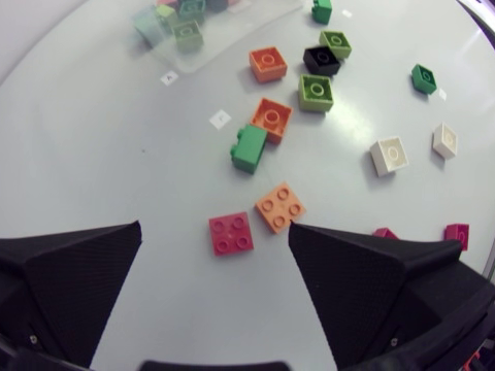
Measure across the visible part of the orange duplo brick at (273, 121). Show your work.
Actual size ≈ 3.3 cm
Endpoints: (253, 114), (286, 127)
Size in pixels = √((286 - 253)² + (127 - 114)²) = 35 px
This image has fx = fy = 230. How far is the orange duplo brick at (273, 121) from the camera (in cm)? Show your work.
Distance = focal length · actual size / size in pixels = 230 · 3.3 / 35 = 21.7 cm
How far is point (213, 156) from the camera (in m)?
0.22
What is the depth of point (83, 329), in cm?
5.2
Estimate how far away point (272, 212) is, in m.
0.18
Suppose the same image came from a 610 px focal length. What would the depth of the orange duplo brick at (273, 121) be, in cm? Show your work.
Distance = focal length · actual size / size in pixels = 610 · 3.3 / 35 = 57.5 cm
